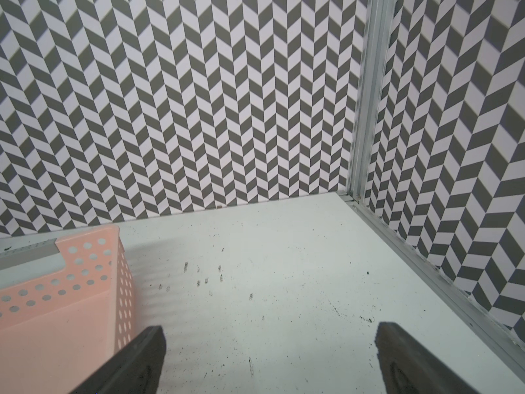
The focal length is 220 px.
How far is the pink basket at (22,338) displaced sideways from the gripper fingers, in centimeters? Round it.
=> left by 26
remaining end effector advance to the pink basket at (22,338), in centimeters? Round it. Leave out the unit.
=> 9
